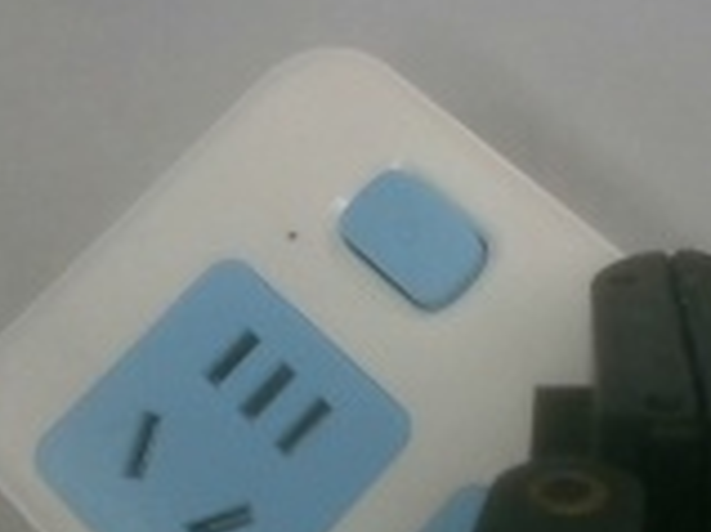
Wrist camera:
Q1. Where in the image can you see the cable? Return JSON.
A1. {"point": null}

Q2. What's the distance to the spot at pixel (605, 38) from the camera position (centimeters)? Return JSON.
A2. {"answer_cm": 15.4}

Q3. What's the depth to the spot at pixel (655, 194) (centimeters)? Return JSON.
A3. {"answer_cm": 14.4}

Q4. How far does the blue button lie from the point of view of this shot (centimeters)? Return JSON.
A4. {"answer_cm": 12.0}

